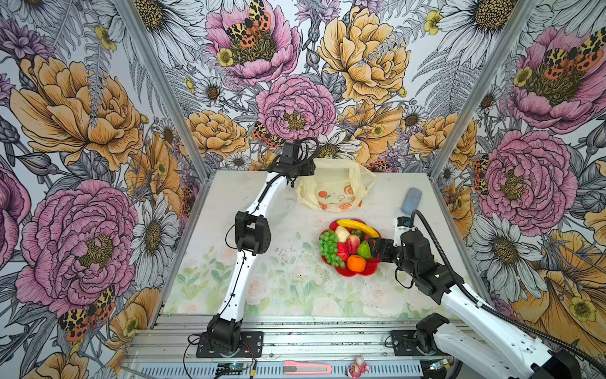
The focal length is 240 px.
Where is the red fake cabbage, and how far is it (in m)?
(342, 251), 0.894 m
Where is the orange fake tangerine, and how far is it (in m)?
(355, 262), 0.876 m
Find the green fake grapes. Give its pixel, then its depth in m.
(328, 240), 0.890 m
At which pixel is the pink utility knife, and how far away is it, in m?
(290, 367), 0.708 m
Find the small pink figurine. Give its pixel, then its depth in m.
(359, 367), 0.693 m
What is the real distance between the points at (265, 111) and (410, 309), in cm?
93.7
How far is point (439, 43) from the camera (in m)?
0.825
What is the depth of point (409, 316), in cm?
81.4
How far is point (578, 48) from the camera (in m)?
0.603
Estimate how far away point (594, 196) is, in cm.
56.9
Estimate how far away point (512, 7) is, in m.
0.743
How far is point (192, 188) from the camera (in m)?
1.161
